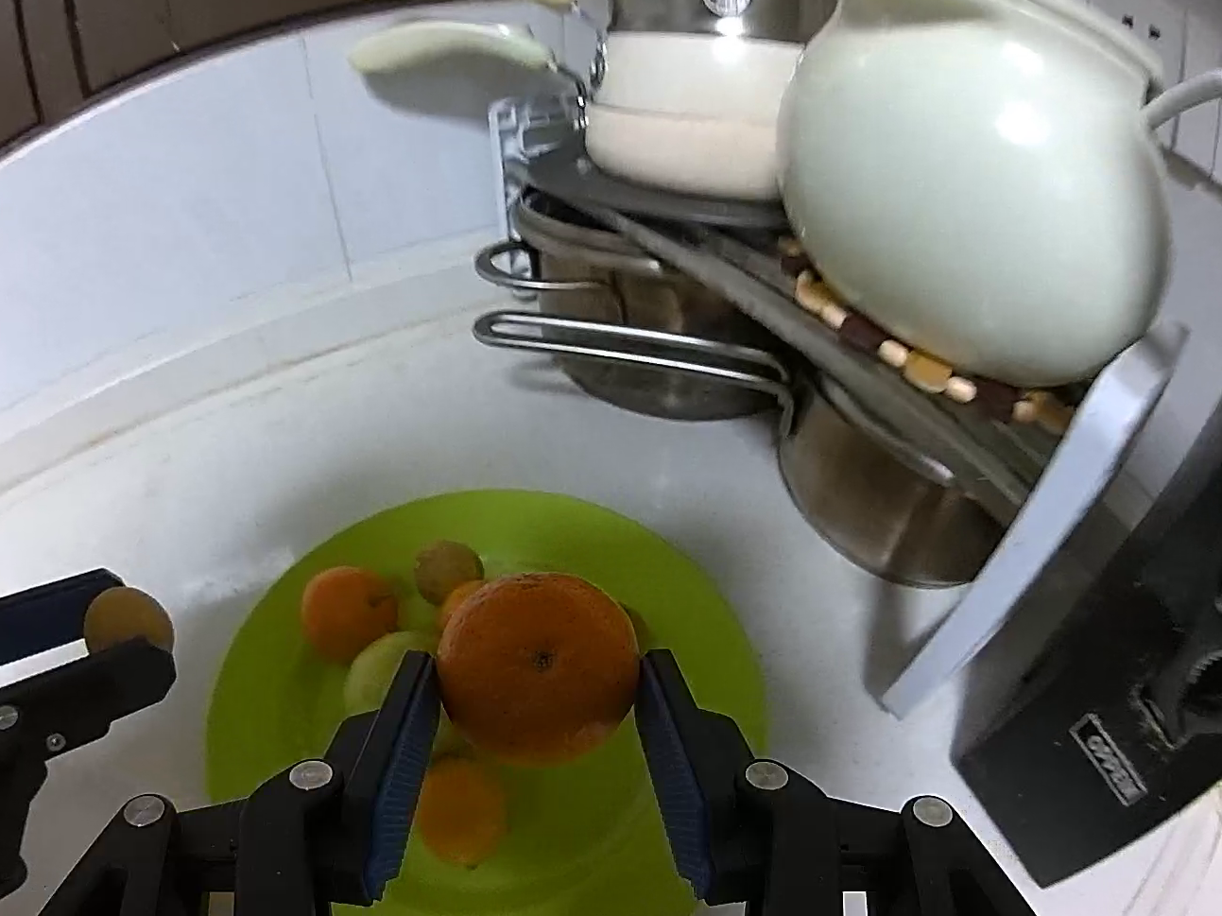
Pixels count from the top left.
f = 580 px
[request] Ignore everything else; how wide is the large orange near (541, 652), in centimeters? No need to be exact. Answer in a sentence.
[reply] A grasp on the large orange near (541, 652) requires a jaw opening of about 4 centimeters.
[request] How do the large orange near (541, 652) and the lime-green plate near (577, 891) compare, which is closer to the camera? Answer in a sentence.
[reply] Looking at the large orange near (541, 652) and the lime-green plate near (577, 891), what sits nearer the lens is the large orange.
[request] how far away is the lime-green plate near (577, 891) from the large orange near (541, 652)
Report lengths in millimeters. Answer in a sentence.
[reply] The segment joining the large orange near (541, 652) and the lime-green plate near (577, 891) has a length of 117 millimeters.
